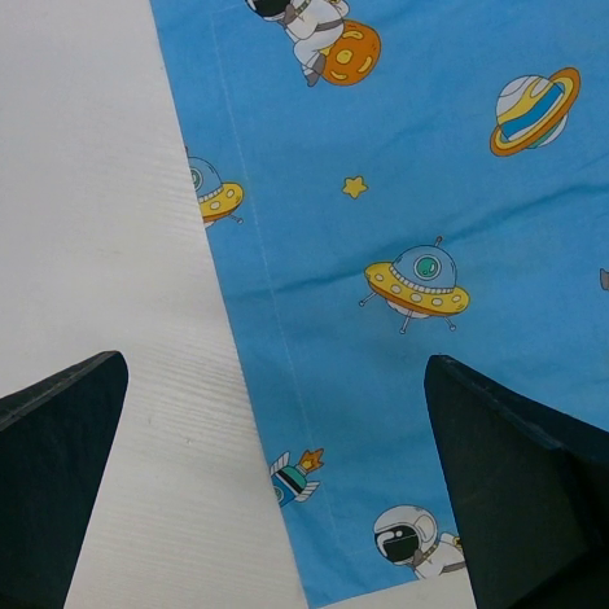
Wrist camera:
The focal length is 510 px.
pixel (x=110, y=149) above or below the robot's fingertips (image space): Above.
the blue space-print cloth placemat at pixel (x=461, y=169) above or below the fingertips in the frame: Above.
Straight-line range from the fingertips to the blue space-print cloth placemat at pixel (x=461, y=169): 17.7 cm.
